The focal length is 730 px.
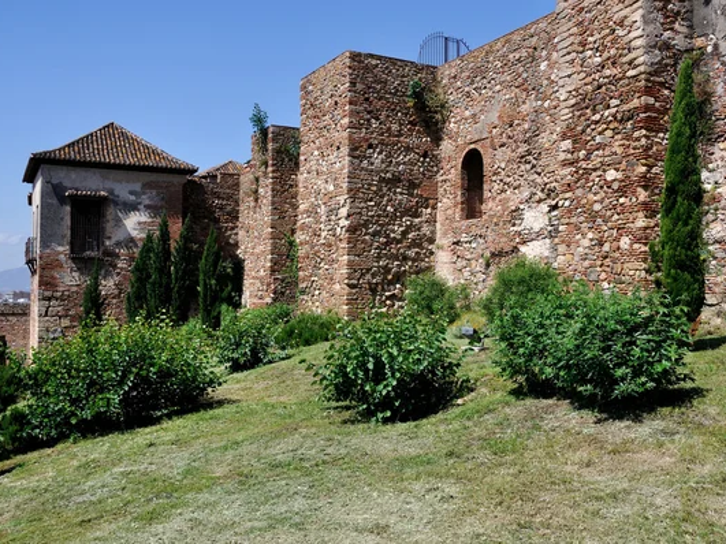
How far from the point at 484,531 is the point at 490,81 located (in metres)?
12.4

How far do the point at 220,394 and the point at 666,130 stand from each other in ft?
23.9

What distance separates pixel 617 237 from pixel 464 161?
8.00 metres

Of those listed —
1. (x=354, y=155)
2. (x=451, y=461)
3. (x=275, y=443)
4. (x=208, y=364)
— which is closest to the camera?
(x=451, y=461)

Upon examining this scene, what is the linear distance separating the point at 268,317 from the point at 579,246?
9.71 meters

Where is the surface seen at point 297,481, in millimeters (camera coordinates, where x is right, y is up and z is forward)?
(-533, -1707, 5971)

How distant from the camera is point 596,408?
6.40 m

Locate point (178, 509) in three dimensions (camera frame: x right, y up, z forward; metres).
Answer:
(-1.44, -1.86, 5.77)

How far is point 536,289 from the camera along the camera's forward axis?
455 inches

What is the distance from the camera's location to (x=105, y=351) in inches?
384

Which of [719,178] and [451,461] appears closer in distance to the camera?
[451,461]

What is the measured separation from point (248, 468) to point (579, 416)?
2993 mm

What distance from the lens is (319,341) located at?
50.7 feet

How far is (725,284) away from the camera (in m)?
8.86

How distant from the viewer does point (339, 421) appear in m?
8.00

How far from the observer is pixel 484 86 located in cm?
1548

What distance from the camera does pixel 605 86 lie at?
28.6ft

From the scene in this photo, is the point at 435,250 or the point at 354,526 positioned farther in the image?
the point at 435,250

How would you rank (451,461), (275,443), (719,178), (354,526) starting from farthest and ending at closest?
(719,178) → (275,443) → (451,461) → (354,526)

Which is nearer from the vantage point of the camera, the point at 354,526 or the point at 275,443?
the point at 354,526

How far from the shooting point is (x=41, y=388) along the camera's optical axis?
977 centimetres

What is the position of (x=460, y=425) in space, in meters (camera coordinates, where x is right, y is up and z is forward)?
(0.92, -1.46, 6.91)

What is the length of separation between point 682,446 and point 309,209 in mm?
13489
